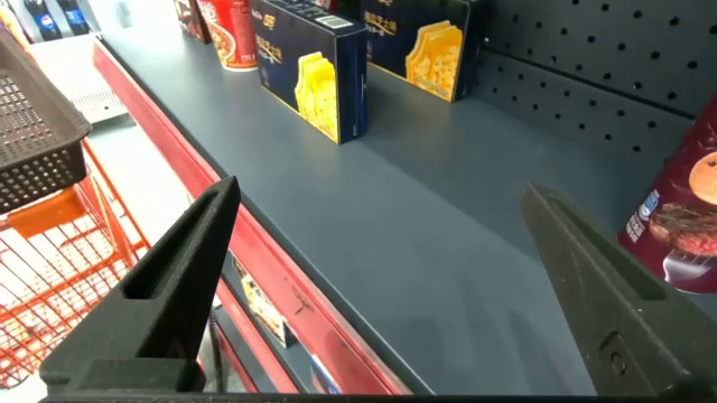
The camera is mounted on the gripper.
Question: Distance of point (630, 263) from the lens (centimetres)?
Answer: I'd estimate 8.4 centimeters.

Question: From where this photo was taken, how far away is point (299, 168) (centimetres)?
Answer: The camera is 34.9 centimeters from point (299, 168).

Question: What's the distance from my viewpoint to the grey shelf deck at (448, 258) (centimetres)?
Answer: Its depth is about 27.3 centimeters.

